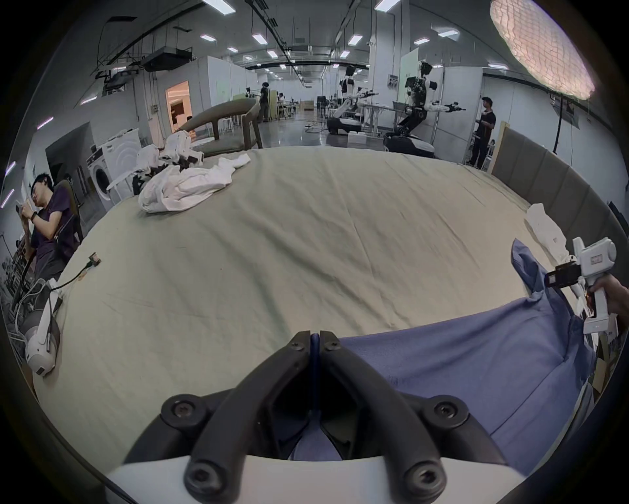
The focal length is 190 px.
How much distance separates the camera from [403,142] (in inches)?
77.55

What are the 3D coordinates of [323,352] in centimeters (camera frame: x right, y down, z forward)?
(0.4, 4.9, 8.3)

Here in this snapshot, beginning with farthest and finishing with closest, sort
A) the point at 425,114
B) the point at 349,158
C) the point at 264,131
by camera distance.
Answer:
the point at 264,131 > the point at 425,114 > the point at 349,158

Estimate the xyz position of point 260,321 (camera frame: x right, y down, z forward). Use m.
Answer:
(-0.060, 0.076, 0.190)

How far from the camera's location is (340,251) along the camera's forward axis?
26.6cm

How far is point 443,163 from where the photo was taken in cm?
70.9

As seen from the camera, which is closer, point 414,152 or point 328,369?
point 328,369

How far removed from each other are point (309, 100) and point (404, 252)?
7094 mm

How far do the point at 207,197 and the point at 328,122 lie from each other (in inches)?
150.86

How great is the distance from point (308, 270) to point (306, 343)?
0.151 meters

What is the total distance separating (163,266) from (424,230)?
46.3 cm

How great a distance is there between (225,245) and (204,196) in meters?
0.221

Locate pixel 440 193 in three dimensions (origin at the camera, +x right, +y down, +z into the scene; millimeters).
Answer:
(359, -167, 435)

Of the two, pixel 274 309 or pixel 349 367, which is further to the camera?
pixel 274 309

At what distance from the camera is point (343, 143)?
2.825 m

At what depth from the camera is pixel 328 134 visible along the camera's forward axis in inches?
134.05

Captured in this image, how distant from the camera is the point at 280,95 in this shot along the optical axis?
15.981 ft

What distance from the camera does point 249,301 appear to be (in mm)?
207

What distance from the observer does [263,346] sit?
6.70 inches

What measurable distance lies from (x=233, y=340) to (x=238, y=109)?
1.609 m

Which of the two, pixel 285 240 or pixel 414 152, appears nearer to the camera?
pixel 285 240

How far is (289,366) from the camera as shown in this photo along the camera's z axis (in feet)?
0.238

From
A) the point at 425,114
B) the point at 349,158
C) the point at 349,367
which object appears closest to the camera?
the point at 349,367
